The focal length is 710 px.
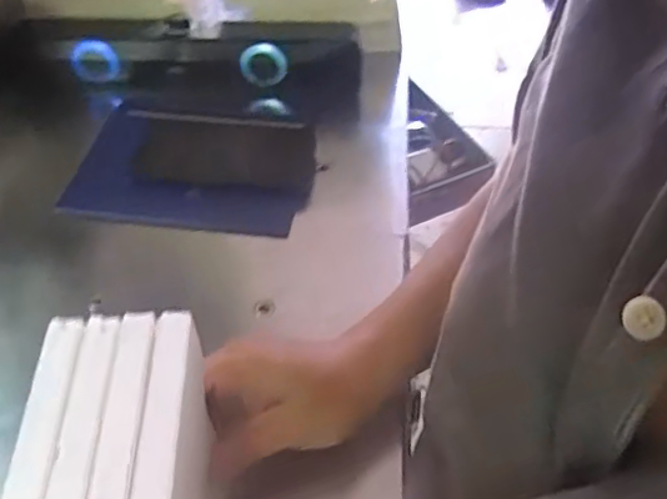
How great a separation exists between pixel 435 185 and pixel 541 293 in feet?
1.99

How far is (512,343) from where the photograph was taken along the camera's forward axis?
254 mm

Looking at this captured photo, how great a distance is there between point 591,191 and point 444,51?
6.243 ft

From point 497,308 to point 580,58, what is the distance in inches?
3.77

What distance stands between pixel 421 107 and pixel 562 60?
0.69m

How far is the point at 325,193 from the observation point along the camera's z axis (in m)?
0.64

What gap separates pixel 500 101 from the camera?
1.87 metres

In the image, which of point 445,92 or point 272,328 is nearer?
point 272,328

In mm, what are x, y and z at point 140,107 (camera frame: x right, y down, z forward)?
(-195, -143, 712)

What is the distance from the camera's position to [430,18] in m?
2.19

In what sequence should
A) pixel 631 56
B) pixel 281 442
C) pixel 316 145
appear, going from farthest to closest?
pixel 316 145, pixel 281 442, pixel 631 56

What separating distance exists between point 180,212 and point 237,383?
0.24 m

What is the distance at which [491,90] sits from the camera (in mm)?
1918

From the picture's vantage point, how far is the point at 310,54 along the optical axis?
71.7 cm

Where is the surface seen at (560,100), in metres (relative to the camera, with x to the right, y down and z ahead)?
(0.082, -0.054, 0.256)

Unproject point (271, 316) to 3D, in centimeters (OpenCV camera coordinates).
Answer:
(-4.8, 5.2, 55.2)

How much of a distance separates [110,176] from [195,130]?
10.2 cm

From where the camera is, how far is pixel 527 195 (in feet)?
0.86

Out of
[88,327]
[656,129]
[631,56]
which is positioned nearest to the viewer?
[656,129]

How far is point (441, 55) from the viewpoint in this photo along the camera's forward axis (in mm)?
2038

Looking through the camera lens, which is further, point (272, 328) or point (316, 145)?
point (316, 145)

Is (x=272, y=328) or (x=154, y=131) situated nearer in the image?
(x=272, y=328)

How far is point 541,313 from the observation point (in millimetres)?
240
